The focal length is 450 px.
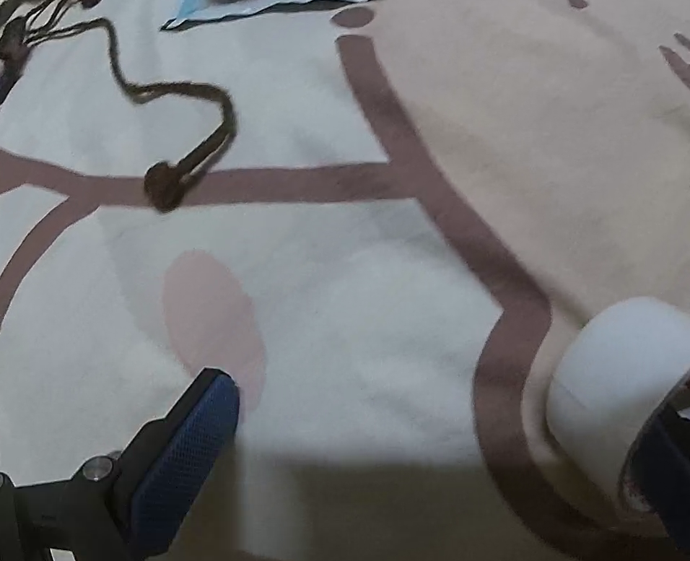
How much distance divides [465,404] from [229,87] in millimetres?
120

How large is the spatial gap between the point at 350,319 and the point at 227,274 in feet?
0.120

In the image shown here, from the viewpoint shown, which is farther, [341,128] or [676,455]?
[341,128]

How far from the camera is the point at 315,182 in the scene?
0.396 ft

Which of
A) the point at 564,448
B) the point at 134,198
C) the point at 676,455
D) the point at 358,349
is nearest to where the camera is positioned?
the point at 676,455

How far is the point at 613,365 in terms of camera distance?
7.8 centimetres

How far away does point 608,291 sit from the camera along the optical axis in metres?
0.099

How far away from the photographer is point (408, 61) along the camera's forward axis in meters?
0.124

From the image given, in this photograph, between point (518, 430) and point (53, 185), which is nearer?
point (518, 430)

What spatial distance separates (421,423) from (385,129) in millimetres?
80

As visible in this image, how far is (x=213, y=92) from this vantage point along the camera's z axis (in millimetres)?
135

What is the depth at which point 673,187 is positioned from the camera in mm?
100

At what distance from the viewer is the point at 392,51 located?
0.414 ft

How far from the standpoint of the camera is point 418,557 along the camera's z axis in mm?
92

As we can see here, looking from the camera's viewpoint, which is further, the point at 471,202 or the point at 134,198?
the point at 134,198

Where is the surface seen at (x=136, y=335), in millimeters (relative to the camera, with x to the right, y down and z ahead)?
(-62, 17, 120)

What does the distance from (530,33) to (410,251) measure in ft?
0.278

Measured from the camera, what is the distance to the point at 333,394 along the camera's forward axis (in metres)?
0.107

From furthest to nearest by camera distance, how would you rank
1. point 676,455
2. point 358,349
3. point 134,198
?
point 134,198 > point 358,349 > point 676,455

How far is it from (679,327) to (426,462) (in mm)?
65

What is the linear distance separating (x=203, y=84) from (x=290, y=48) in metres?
0.033

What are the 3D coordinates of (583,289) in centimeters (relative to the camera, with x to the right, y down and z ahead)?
(6.0, 0.3, 10.1)

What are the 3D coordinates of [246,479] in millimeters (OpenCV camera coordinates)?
(-27, 51, 105)
